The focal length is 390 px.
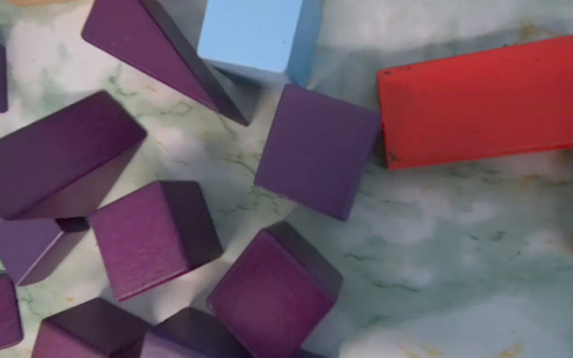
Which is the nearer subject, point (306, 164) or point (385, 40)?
point (306, 164)

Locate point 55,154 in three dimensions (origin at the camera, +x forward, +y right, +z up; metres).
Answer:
(0.133, -0.083, 0.008)

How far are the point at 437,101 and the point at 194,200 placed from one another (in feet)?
0.29

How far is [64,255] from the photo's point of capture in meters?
0.16

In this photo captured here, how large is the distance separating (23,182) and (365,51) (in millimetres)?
126

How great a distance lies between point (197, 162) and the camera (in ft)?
0.50

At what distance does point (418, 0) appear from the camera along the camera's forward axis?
0.455 ft

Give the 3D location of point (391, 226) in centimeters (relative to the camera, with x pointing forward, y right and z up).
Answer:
(13.8, 3.7, -1.6)

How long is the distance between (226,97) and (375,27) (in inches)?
2.28

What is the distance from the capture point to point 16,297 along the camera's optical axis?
0.16 metres

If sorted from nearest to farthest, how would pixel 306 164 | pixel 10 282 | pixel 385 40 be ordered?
pixel 306 164 < pixel 385 40 < pixel 10 282

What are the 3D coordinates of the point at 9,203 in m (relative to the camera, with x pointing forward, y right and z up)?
(0.121, -0.091, -0.007)

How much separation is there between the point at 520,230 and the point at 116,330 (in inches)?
5.63

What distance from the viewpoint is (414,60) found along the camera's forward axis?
0.14m

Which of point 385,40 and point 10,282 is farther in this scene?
point 10,282

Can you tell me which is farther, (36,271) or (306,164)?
(36,271)

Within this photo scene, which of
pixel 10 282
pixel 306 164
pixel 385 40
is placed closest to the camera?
pixel 306 164

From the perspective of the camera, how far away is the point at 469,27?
0.446 feet

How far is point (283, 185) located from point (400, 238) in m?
0.05

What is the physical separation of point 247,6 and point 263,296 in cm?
8.3

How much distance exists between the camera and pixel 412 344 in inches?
5.35

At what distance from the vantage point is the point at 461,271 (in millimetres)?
134

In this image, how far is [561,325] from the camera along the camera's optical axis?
129 mm
